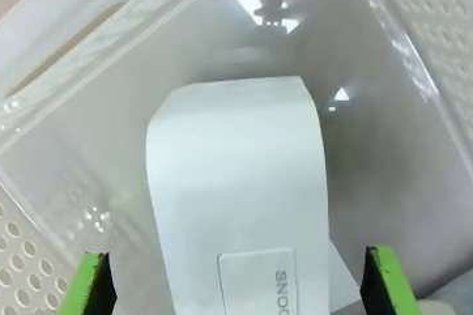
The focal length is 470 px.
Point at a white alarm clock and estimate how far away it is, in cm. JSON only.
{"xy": [239, 224], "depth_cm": 12.3}
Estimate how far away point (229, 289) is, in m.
0.130
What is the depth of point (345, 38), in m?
0.176
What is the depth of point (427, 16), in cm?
13.8
